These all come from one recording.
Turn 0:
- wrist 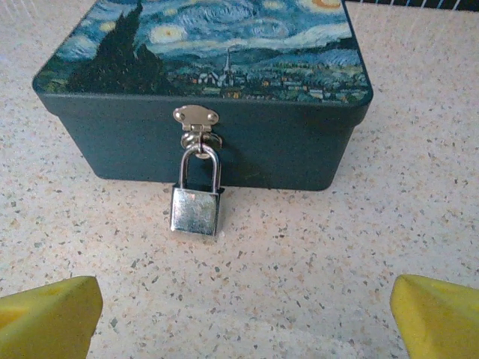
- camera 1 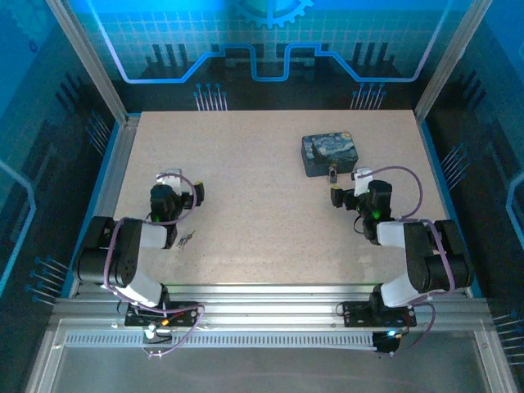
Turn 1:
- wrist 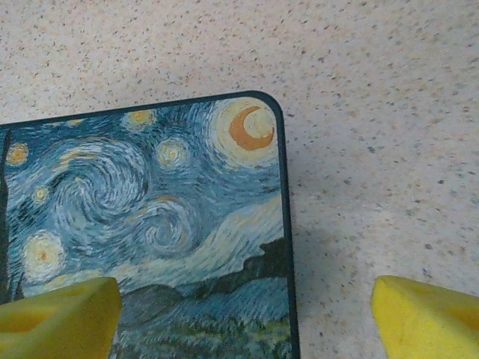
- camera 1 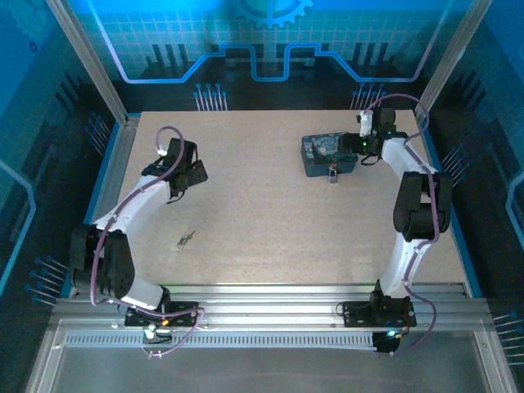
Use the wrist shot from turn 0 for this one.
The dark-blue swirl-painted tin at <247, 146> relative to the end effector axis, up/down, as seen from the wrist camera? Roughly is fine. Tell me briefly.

Around 2 centimetres up, I think.

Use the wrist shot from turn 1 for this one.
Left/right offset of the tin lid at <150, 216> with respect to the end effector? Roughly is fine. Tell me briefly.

Just about 4 centimetres to the left.

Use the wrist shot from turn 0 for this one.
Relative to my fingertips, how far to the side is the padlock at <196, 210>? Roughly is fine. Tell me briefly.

Close to 3 centimetres to the left.

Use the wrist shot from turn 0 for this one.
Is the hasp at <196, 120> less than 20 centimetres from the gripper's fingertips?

Yes.

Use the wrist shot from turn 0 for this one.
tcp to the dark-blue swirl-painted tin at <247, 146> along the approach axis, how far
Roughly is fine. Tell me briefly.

About 9 centimetres along the axis.

